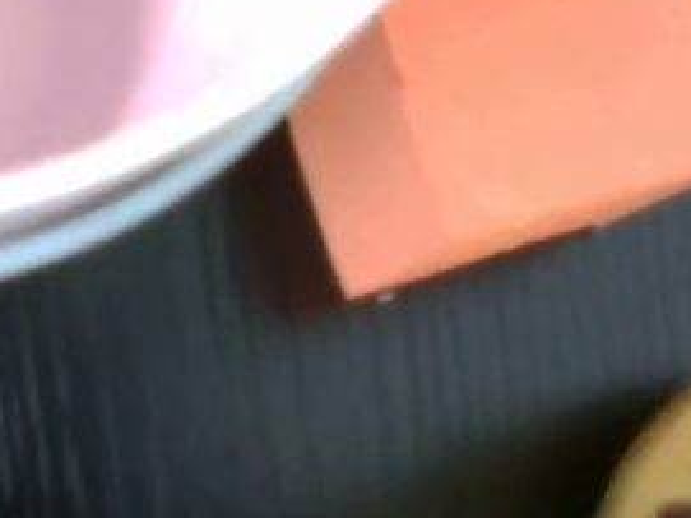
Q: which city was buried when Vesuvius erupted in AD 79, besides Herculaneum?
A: Pompeii
Q: How far is the orange cube at x=531, y=67 away from the point at x=659, y=139, in millimetres? Digits only.
A: 14
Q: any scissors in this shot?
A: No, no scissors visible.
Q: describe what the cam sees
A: A blurry close-up of an orange block beside a round pink and white dish-like item with a light blue edge, on a dark streaked surface, with part of something yellow in the bottom right corner.
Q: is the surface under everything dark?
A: Yes, it's a dark, streaked surface.
